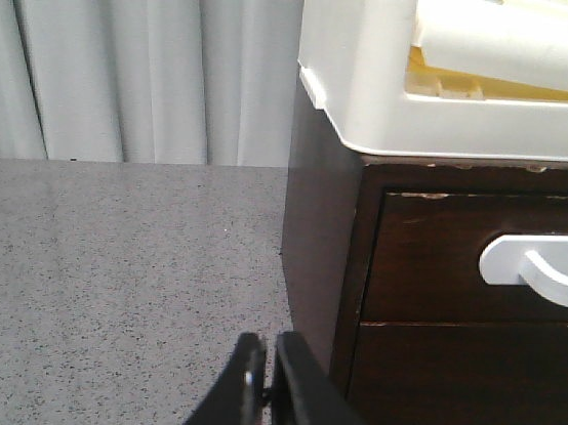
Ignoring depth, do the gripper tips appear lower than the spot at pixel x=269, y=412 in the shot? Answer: No.
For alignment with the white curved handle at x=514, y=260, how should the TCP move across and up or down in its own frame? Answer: The gripper should go 12.8 cm right and 3.8 cm down.
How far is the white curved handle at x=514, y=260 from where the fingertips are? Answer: 19.6 cm in a straight line.
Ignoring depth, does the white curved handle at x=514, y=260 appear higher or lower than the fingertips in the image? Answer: In the image, the white curved handle at x=514, y=260 appears higher than the fingertips.
